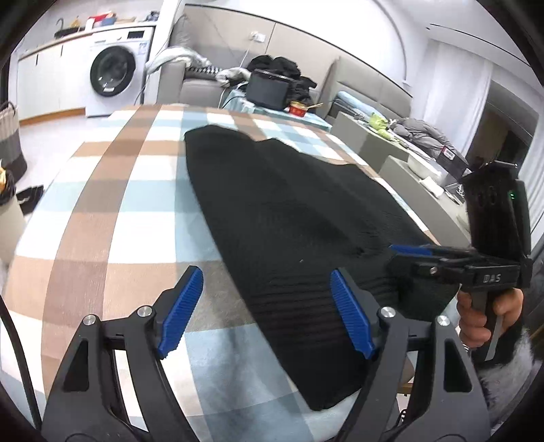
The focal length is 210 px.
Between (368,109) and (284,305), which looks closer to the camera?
(284,305)

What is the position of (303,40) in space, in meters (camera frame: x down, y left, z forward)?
(-2.273, -0.491, 1.983)

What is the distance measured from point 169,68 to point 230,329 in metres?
2.005

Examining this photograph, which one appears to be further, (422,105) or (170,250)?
(422,105)

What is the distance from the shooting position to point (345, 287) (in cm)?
9.8

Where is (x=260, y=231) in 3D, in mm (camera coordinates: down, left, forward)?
(16, 5, 217)

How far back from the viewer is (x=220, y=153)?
31.0 centimetres

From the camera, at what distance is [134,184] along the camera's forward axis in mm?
250

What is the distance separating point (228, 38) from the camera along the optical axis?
1746 mm

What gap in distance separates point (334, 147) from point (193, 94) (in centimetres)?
148.1

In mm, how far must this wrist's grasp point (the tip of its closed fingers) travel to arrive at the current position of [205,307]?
78

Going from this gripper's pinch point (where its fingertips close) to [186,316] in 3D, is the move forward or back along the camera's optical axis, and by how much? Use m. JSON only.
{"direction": "back", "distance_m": 0.042}

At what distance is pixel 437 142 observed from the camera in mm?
2047

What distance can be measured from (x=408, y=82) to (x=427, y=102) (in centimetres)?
61.9

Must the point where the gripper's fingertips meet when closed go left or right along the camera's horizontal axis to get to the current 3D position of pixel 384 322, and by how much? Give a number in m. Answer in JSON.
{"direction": "right", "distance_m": 0.048}

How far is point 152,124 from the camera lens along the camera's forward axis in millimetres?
408

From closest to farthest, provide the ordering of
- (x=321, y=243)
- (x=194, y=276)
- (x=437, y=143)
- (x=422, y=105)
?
(x=194, y=276) < (x=321, y=243) < (x=437, y=143) < (x=422, y=105)

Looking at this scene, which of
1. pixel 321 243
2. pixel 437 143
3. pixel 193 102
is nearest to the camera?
pixel 321 243

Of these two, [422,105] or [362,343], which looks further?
[422,105]

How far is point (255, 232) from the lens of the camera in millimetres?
215

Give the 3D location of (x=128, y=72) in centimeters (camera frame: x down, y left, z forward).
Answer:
(-140.4, 134.8, 136.7)

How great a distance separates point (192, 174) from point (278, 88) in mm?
1202

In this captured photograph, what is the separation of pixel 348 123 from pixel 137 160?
3.921 ft

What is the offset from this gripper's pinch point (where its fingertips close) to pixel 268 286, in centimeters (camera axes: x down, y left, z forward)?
(2.6, -0.3, 4.3)

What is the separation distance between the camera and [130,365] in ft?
0.143

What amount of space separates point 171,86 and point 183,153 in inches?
66.53

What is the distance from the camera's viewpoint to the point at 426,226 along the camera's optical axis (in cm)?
46.2
